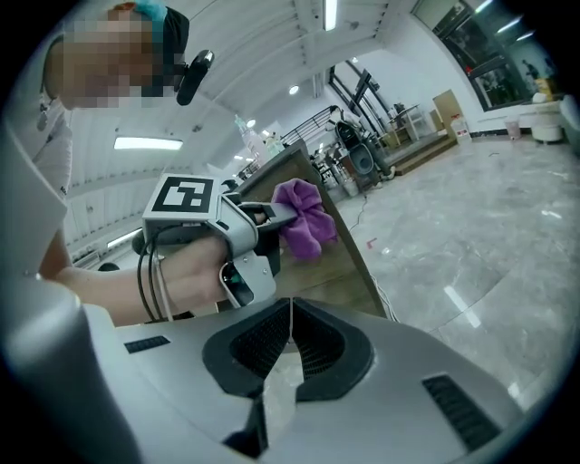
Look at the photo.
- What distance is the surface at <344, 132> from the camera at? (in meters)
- The camera is 1.78 m from the surface at <344, 132>.
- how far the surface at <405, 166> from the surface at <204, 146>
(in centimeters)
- Estimated: 423 cm.
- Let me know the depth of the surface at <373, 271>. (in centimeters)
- Around 79 cm.
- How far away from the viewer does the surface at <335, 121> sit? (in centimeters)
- It's roughly 173 cm from the lens.
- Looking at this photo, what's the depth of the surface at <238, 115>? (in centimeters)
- 230 cm from the camera.
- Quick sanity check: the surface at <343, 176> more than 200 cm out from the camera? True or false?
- True.
